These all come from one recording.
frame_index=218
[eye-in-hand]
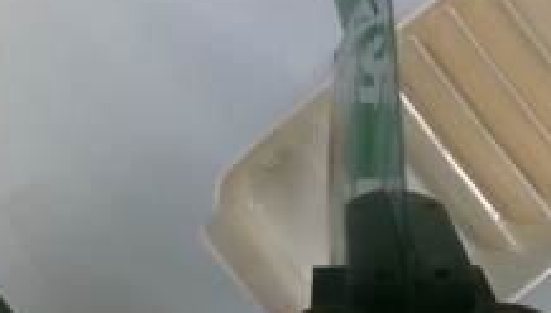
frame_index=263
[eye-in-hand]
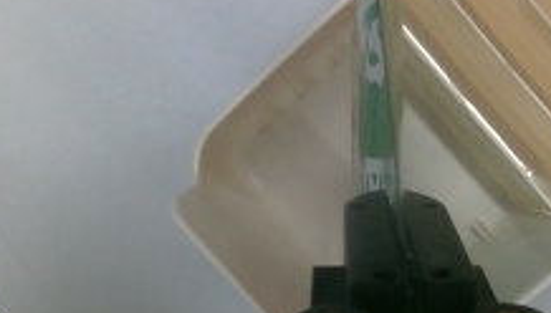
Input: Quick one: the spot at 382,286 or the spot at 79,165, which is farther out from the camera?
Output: spot at 79,165
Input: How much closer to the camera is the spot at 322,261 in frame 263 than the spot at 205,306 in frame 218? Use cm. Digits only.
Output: 5.5
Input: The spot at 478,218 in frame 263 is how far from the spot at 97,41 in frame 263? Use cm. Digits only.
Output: 23.2
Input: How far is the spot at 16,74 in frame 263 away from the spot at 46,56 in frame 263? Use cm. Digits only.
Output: 2.1
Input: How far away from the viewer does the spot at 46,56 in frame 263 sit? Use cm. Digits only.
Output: 32.7
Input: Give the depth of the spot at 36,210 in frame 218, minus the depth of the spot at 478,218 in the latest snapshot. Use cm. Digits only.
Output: 8.4
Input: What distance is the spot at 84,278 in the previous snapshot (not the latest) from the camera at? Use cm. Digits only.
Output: 37.0
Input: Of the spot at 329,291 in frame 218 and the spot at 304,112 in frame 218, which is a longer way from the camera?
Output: spot at 304,112 in frame 218
